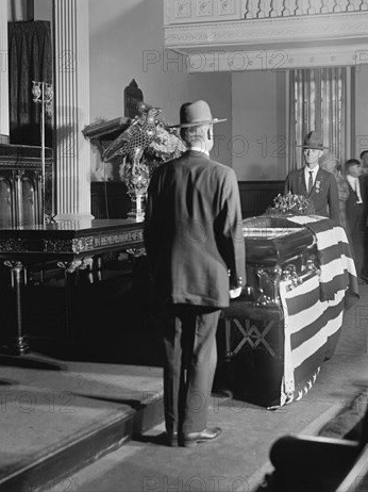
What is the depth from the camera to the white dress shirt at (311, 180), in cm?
719.5
